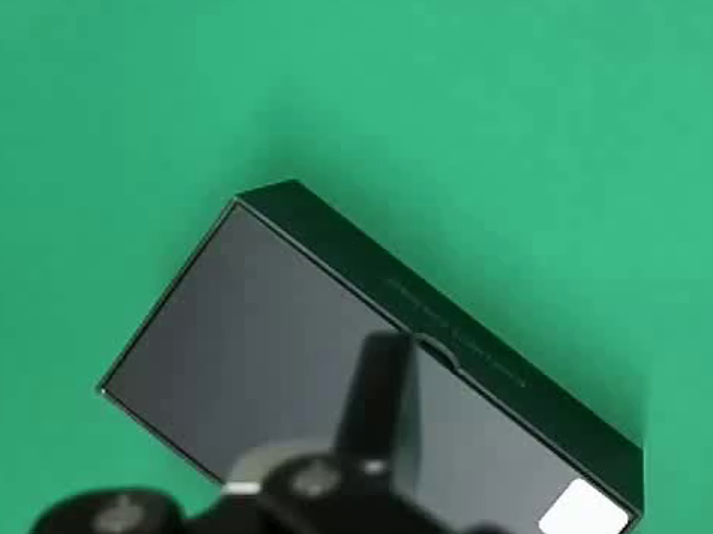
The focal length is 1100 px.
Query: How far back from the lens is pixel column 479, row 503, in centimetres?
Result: roughly 42.6 cm
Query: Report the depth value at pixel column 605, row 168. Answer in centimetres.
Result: roughly 47.3 cm
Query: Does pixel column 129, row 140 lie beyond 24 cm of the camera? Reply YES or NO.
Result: YES
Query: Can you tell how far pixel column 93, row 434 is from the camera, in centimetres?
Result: roughly 55.7 cm
